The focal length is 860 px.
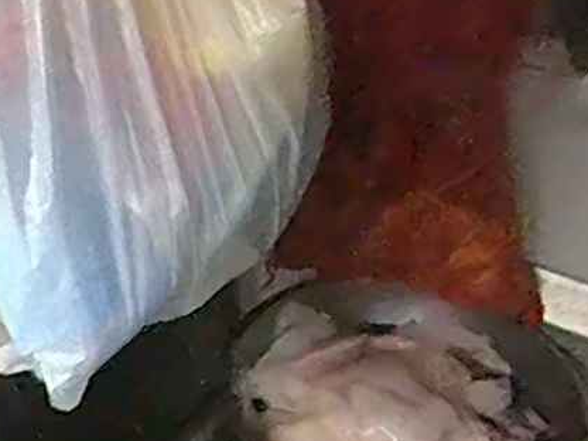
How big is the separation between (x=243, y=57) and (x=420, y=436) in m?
0.423

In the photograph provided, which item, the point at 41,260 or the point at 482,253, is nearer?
the point at 41,260

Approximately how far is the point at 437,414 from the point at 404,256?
17.5 centimetres

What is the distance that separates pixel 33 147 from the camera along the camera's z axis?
408 millimetres

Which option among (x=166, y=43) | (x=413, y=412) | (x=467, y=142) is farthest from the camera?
(x=467, y=142)

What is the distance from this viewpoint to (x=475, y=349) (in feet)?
2.939

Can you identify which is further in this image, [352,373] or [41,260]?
[352,373]

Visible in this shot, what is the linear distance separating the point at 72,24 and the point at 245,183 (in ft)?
0.429

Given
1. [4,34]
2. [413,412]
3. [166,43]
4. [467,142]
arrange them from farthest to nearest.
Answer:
[467,142] → [413,412] → [166,43] → [4,34]

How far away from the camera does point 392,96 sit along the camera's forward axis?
844 millimetres

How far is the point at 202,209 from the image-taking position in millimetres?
467

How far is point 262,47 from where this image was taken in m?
0.456

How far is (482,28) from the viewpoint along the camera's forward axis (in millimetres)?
788

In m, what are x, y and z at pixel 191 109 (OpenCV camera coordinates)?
(-0.055, -0.059, 0.456)

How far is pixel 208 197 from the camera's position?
0.468m

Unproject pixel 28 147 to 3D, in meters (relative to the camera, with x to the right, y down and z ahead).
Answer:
(-0.129, -0.035, 0.407)

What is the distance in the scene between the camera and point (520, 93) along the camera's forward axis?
0.808 metres

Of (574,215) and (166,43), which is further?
(574,215)

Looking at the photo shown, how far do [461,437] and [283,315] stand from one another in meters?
0.220

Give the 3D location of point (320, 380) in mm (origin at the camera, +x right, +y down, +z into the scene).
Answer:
(21, 146, 814)

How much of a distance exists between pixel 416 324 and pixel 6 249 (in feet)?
1.853

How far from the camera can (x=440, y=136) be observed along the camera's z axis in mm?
859

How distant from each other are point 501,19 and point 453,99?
0.312ft
